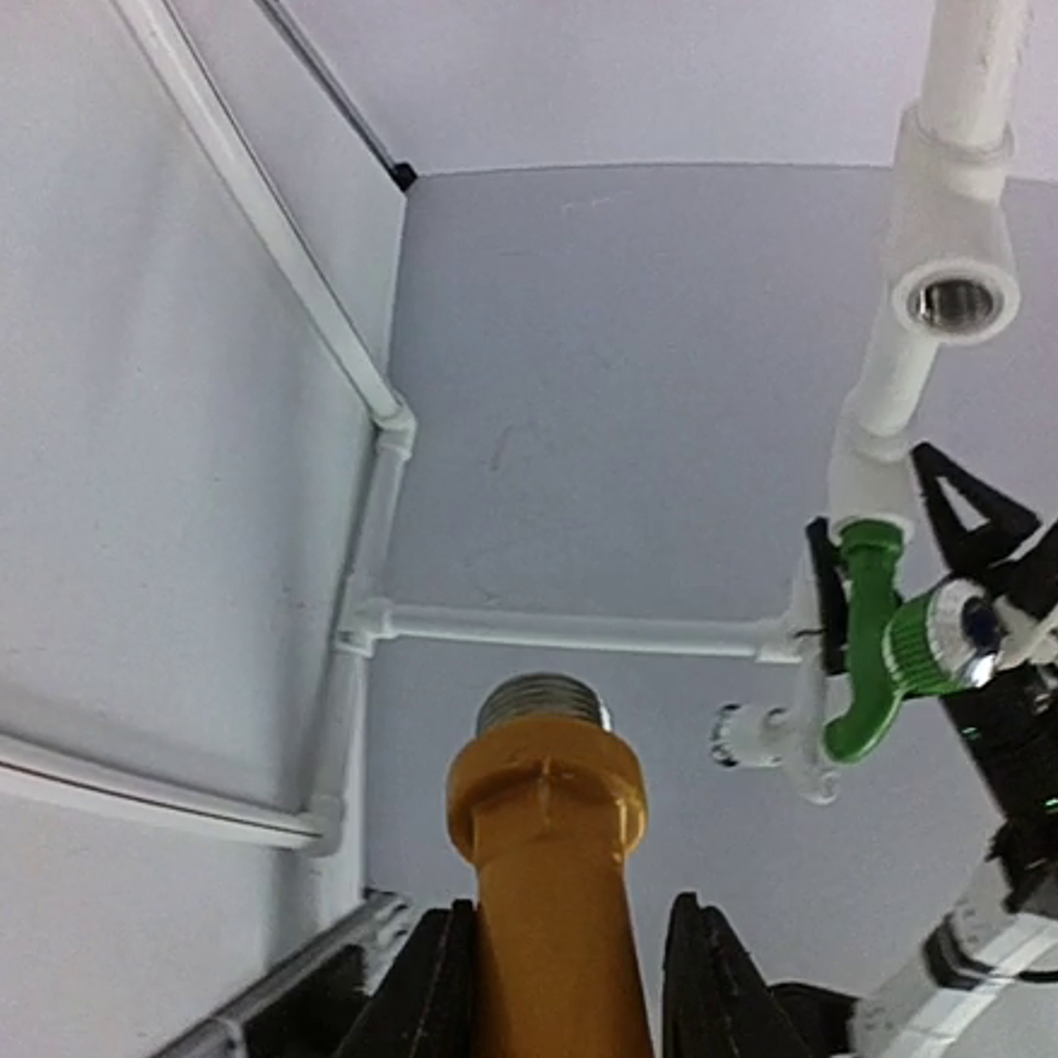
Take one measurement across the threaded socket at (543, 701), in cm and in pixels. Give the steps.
Real size: about 1.7 cm
Opposite edges: (482, 704), (597, 700)
Apparent size = sqrt((597 - 482)^2 + (704 - 700)^2) = 115 px
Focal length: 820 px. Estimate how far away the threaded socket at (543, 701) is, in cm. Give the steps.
Distance = focal length * real size / apparent size = 820 * 1.7 / 115 = 12.1 cm
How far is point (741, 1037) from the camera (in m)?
0.062
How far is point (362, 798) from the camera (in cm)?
73.5
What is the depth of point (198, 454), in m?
0.475
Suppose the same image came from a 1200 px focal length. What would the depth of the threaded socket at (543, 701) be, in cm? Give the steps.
Distance = focal length * real size / apparent size = 1200 * 1.7 / 115 = 17.7 cm
